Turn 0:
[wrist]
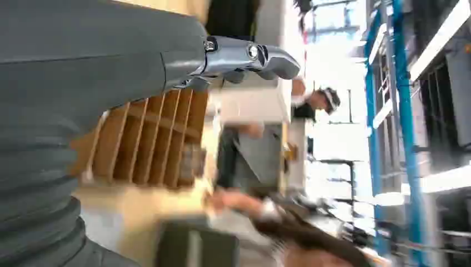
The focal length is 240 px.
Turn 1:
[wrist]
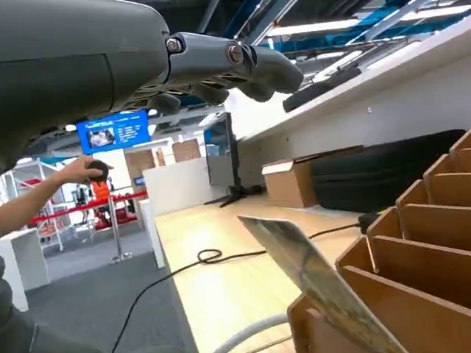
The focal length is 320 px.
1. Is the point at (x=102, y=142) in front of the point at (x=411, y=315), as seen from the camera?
No.
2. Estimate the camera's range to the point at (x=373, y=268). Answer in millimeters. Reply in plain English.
Looks like 166 millimetres.
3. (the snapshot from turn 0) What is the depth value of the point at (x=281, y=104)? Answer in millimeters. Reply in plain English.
About 672 millimetres.
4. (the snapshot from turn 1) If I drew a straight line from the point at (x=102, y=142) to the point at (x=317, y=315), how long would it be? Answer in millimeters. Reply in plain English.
Roughly 5196 millimetres.
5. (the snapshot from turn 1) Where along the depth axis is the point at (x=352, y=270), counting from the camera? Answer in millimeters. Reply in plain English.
The point at (x=352, y=270) sits about 146 millimetres away.
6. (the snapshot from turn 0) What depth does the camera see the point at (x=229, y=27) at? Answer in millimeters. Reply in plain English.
755 millimetres, roughly.
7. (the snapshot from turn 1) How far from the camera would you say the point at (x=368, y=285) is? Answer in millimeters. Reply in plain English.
Estimated at 138 millimetres.
